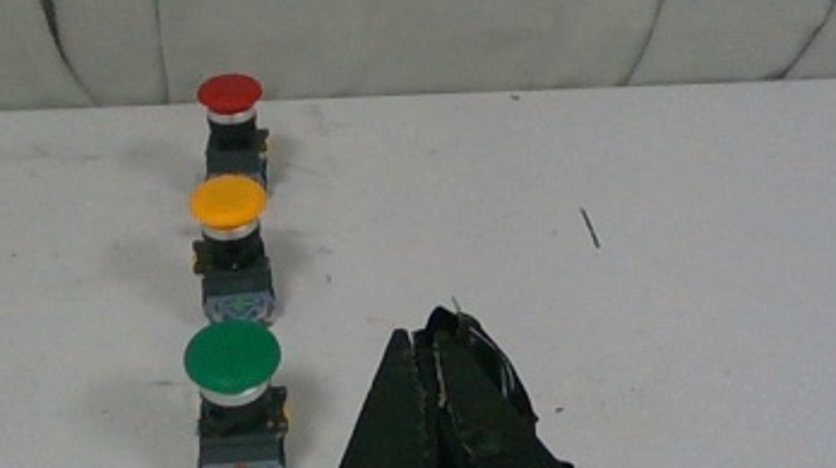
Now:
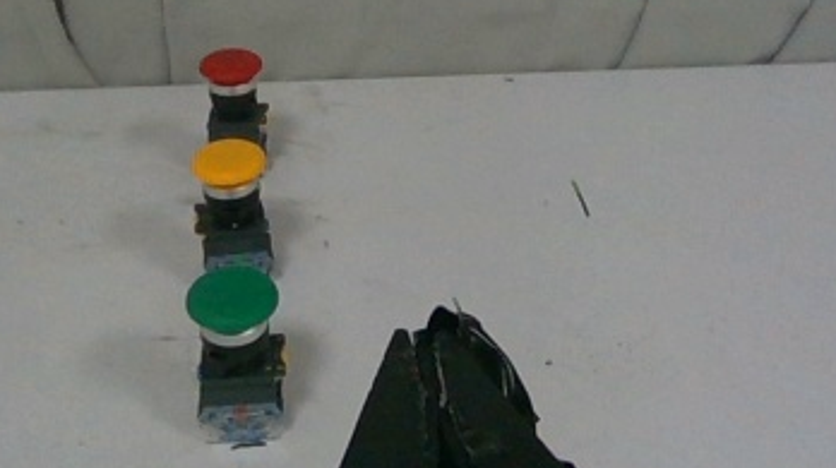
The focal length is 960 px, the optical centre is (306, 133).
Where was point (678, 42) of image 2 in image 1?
[689, 57]
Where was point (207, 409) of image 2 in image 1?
[207, 466]
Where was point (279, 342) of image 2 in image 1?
[281, 395]
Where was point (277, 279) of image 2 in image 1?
[278, 323]
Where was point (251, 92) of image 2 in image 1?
[250, 119]
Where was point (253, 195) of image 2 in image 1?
[253, 234]
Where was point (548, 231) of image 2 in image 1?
[558, 263]
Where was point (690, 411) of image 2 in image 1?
[707, 462]
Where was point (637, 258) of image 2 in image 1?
[650, 292]
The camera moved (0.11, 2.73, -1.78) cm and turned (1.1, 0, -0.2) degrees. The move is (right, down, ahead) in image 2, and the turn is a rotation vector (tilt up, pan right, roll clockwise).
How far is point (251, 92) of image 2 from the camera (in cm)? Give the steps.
Match in image 1: (250, 119)
Lens distortion: small
Without the rotation = (250, 119) rotated by (-1.1, 0, 0.2) degrees = (250, 137)
Disparity in y = 137 - 92 = 45 px
Pixels from centre = 137 - 133 = 4 px
Depth = (focal length * move down - pixels from centre * move ahead) / disparity = (960 * 2.73 - 4 * (-1.78)) / 45 = (2620.8 - (-7.12)) / 45 = 2627.92 / 45 = 58.4 cm
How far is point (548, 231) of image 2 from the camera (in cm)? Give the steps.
Match in image 1: (558, 263)
Lens distortion: small
Without the rotation = (558, 263) rotated by (-1.1, 0, 0.2) degrees = (558, 283)
Disparity in y = 283 - 231 = 52 px
Pixels from centre = 283 - 133 = 150 px
Depth = (focal length * move down - pixels from centre * move ahead) / disparity = (960 * 2.73 - 150 * (-1.78)) / 52 = (2620.8 - (-267)) / 52 = 2887.8 / 52 = 55.5 cm
